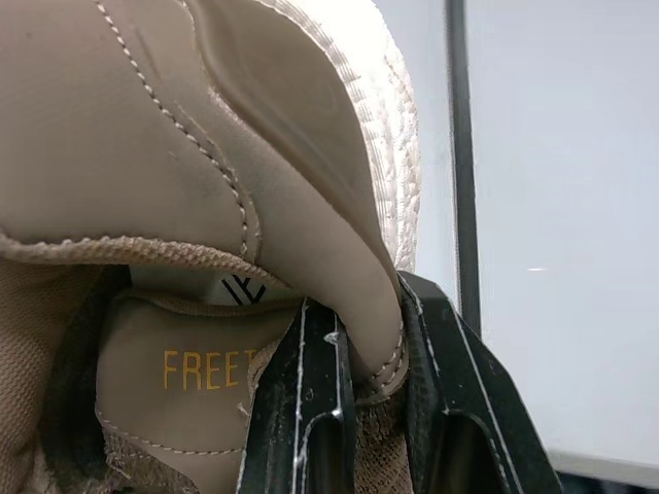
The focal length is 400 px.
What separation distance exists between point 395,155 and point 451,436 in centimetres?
7.4

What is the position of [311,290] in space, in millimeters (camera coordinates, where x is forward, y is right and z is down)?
(71, -2, 7)

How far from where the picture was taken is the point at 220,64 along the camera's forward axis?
0.199 ft

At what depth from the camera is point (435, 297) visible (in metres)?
0.077

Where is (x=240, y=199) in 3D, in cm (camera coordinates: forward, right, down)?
(6.2, -1.3, -0.8)

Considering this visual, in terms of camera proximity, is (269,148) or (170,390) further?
(170,390)

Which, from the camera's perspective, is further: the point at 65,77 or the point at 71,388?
the point at 71,388

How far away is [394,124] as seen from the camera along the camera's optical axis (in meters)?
0.112

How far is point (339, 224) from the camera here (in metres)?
0.067

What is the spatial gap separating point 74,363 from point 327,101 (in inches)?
3.25

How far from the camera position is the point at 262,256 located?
67mm

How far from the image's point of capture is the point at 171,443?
0.293 feet

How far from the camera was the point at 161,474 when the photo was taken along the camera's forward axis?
0.304ft

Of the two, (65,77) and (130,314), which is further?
(130,314)

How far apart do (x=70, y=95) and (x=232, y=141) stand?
0.077 feet

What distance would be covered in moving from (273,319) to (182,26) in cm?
6.2

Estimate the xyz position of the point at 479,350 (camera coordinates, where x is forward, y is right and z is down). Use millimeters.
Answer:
(68, 26, 17)

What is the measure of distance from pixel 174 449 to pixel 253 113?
7.4 centimetres

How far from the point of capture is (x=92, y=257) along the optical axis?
0.061 meters

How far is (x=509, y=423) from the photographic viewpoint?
5.9 centimetres
